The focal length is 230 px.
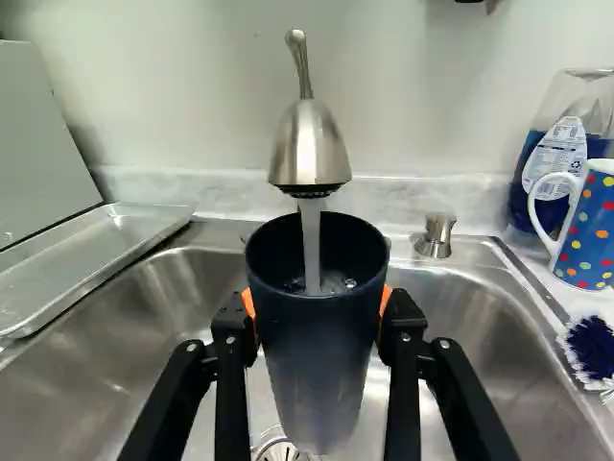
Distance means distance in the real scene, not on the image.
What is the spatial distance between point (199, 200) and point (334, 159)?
0.442 meters

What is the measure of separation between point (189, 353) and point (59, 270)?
40.2cm

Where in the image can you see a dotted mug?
(591, 231)

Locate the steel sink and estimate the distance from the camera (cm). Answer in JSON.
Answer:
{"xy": [480, 336], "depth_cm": 28.0}

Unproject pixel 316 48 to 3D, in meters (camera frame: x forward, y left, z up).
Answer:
(0.340, -0.002, 0.288)

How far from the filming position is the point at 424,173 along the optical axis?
1.294 feet

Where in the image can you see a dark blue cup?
[315,360]

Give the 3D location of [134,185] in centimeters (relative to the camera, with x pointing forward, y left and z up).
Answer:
(49.9, 39.9, 11.9)

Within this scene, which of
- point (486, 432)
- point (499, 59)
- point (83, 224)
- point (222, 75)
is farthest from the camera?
point (83, 224)

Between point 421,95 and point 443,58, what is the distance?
2.01 inches

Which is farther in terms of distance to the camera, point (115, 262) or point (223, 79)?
point (223, 79)

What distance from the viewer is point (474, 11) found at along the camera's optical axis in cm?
28.7

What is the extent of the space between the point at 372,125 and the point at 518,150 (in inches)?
9.25

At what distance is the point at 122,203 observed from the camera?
502mm

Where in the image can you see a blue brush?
[591, 349]

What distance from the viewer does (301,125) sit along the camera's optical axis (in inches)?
5.13

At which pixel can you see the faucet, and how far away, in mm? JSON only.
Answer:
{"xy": [311, 150], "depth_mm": 124}

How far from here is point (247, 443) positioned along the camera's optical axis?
0.260 feet

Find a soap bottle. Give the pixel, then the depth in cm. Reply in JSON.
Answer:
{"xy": [561, 157], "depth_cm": 27.7}

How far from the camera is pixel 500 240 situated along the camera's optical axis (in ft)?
1.218

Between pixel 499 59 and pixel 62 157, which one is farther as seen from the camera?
pixel 62 157

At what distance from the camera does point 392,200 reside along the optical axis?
409mm

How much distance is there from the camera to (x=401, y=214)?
41.6 cm
